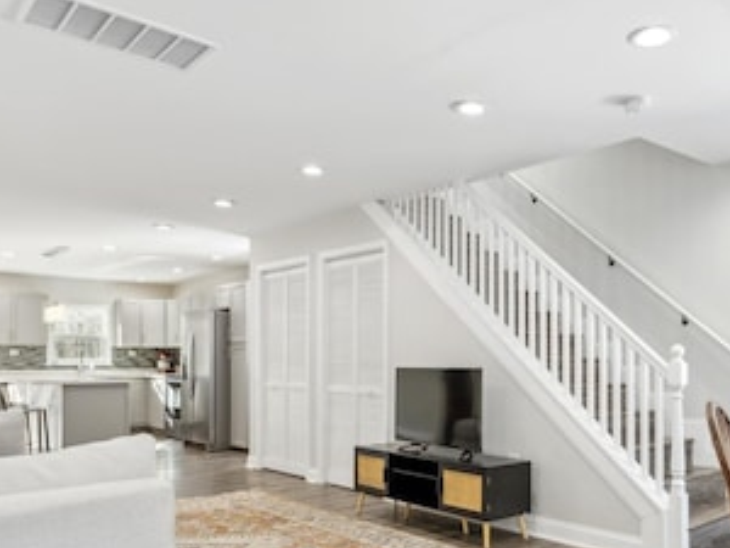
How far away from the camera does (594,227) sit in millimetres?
5914

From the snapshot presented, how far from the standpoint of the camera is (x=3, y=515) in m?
2.32

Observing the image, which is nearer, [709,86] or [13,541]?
[13,541]

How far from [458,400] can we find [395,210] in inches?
74.9

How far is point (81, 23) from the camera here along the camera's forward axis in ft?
9.91

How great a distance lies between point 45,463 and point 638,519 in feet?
9.84

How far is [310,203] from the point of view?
6141mm

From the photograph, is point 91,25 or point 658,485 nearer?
point 91,25

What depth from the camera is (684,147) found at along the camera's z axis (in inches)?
171

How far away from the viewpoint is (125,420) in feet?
27.6

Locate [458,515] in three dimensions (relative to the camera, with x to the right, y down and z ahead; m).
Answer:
(0.60, 1.52, 4.27)

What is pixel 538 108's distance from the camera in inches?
146

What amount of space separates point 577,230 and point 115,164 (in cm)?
361

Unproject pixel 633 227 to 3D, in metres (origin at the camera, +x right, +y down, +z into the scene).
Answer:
(2.19, -0.37, 5.54)

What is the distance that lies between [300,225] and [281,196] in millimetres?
1091

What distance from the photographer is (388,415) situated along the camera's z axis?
19.0 feet

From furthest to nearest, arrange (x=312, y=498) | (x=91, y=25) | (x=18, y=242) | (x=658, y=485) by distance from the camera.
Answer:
(x=18, y=242), (x=312, y=498), (x=658, y=485), (x=91, y=25)

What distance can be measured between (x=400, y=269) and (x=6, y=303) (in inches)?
285

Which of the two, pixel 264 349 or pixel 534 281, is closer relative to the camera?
pixel 534 281

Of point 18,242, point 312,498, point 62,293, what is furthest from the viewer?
point 62,293

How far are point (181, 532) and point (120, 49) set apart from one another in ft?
9.57

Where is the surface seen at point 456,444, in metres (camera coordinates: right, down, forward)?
(0.64, 1.17, 4.71)

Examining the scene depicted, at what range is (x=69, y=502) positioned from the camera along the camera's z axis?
2.43m
